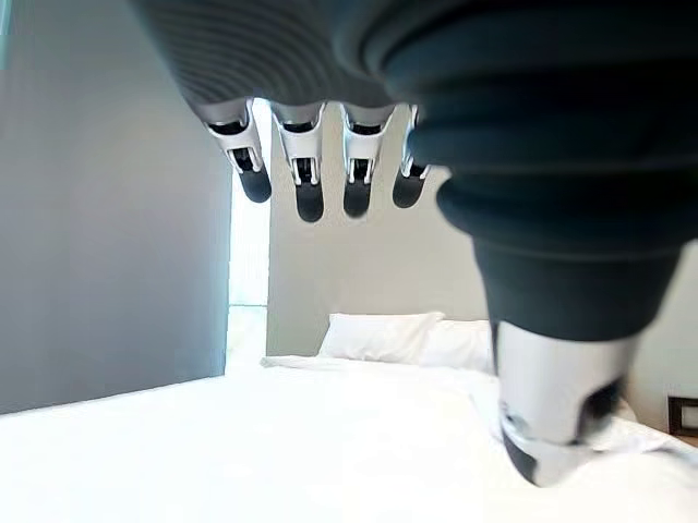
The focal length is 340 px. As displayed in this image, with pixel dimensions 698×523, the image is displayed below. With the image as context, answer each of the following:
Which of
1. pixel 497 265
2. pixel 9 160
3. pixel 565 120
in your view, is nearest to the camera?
pixel 565 120

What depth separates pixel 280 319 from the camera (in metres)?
1.355

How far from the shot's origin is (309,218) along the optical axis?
0.217 m

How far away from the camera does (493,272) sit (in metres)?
0.078

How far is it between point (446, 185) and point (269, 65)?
4.7cm

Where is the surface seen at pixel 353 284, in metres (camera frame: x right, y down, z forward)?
(-0.010, 0.015, 1.313)

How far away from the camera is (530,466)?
0.099 m

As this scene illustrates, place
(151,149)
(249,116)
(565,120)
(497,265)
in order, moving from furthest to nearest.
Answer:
(151,149)
(249,116)
(497,265)
(565,120)

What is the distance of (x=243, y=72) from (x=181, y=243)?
1245mm

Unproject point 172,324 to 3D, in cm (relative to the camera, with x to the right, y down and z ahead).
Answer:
(-63.3, 14.9, 118.0)

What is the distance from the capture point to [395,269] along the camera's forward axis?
1283 mm

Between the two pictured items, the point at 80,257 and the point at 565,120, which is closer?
the point at 565,120

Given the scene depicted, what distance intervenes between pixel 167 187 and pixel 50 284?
1.412 feet

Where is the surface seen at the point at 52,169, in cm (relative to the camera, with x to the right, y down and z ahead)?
(-78.3, -28.9, 87.9)

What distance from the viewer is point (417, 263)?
1268mm

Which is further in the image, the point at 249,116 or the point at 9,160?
the point at 9,160

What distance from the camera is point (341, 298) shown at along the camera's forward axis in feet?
4.329

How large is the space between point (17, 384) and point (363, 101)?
3.850 ft

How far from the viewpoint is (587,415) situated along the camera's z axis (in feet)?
0.280

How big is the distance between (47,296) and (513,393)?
1157 millimetres

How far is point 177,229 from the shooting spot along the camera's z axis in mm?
1163

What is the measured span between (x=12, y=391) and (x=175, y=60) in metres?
1.156

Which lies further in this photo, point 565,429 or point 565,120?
point 565,429
